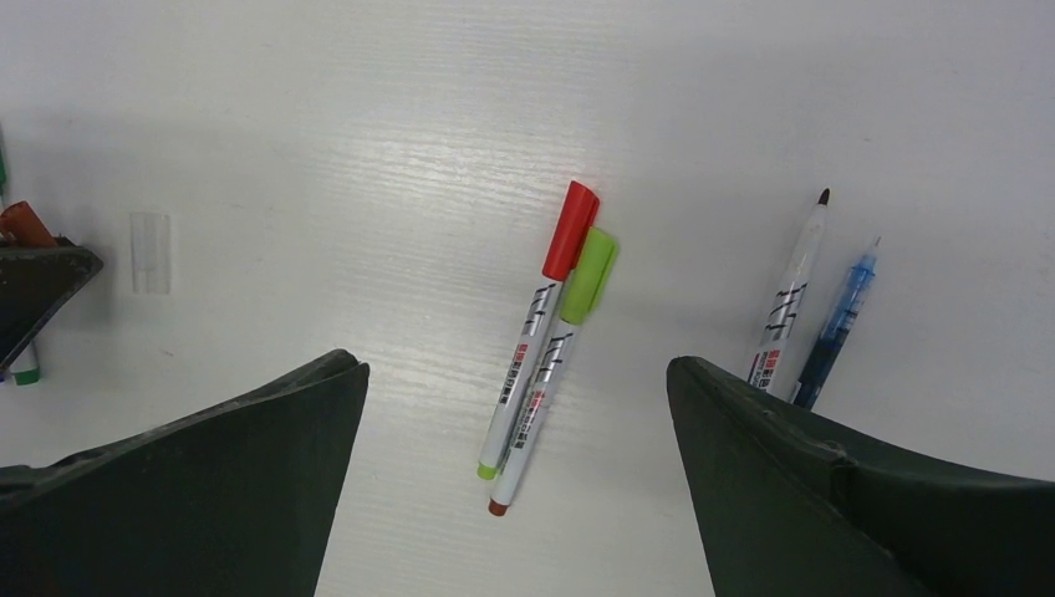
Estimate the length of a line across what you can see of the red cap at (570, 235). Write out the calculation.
True span: about 4.0 cm
Opposite edges: (557, 279), (586, 188)
Apparent span = sqrt((586 - 557)^2 + (279 - 188)^2) = 96 px
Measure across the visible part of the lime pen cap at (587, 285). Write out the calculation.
True span: about 4.1 cm
Opposite edges: (573, 324), (606, 233)
Apparent span = sqrt((606 - 573)^2 + (324 - 233)^2) = 97 px
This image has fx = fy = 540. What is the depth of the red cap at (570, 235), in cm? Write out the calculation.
Distance = focal length * true span / apparent span = 540 * 4.0 / 96 = 22.5 cm
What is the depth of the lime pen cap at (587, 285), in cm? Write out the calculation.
Distance = focal length * true span / apparent span = 540 * 4.1 / 97 = 22.8 cm
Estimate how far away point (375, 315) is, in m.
0.26
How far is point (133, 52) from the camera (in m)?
0.25
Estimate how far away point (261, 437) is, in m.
0.09
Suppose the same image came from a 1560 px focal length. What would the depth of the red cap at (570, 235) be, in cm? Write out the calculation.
Distance = focal length * true span / apparent span = 1560 * 4.0 / 96 = 65.0 cm
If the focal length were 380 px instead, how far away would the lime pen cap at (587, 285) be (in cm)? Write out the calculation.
Distance = focal length * true span / apparent span = 380 * 4.1 / 97 = 16.1 cm
